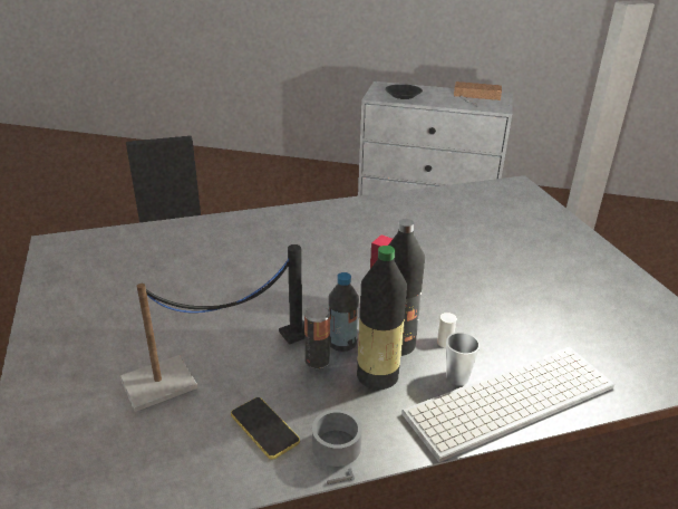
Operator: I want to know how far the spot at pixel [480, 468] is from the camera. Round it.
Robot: about 2.0 m
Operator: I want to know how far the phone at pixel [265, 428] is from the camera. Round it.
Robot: about 1.2 m
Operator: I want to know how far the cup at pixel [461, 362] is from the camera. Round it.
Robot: about 1.3 m
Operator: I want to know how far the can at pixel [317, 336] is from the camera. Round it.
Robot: about 1.3 m
